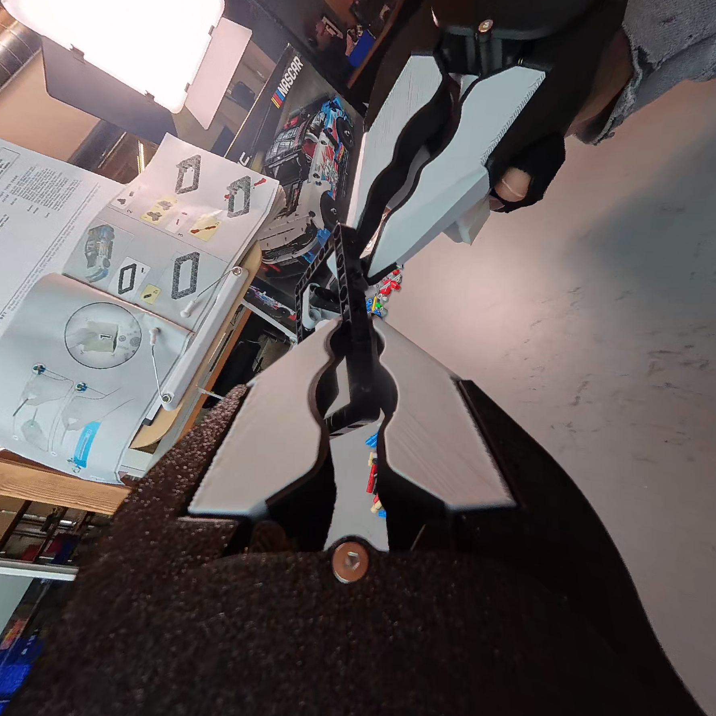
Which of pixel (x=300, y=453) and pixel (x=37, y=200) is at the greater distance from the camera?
pixel (x=37, y=200)
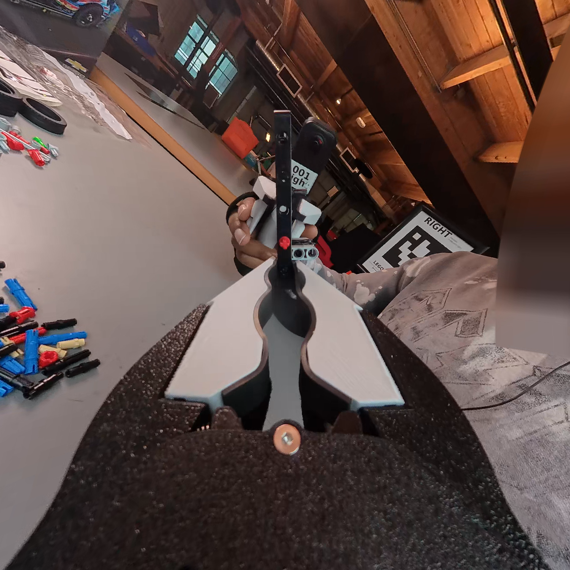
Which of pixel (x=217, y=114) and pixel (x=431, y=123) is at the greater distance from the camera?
pixel (x=217, y=114)
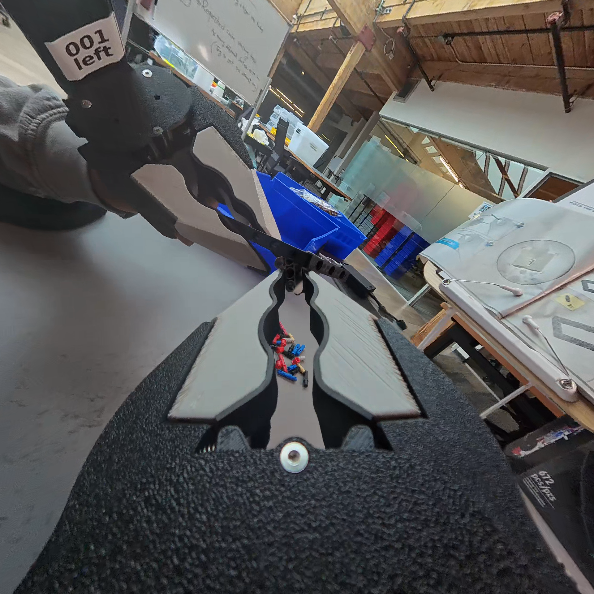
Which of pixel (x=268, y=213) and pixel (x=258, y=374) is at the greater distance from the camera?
pixel (x=268, y=213)
